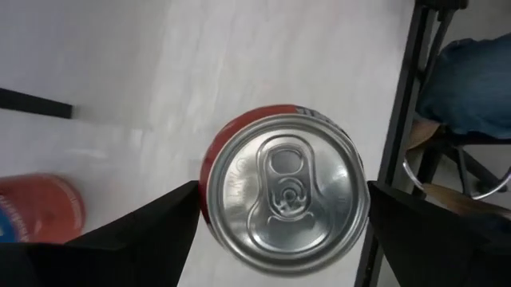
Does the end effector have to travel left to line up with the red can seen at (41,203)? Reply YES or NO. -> YES
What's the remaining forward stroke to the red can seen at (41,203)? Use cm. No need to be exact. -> 4 cm
